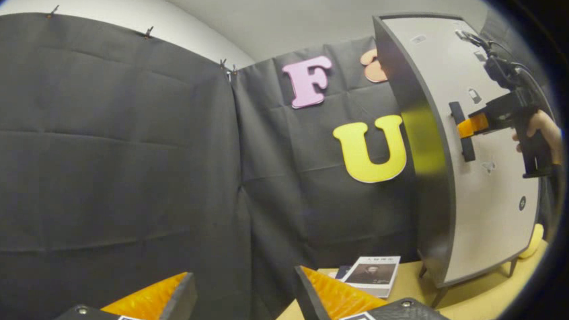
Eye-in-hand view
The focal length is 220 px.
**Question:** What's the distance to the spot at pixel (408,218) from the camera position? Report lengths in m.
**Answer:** 0.911 m.

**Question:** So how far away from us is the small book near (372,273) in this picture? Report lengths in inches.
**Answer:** 24.2 in.

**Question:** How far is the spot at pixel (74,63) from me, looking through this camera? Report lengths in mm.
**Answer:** 443 mm.

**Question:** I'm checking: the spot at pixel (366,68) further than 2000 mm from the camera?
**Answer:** No.

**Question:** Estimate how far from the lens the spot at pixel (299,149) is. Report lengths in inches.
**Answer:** 45.4 in.

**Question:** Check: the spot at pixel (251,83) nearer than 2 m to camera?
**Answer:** Yes.

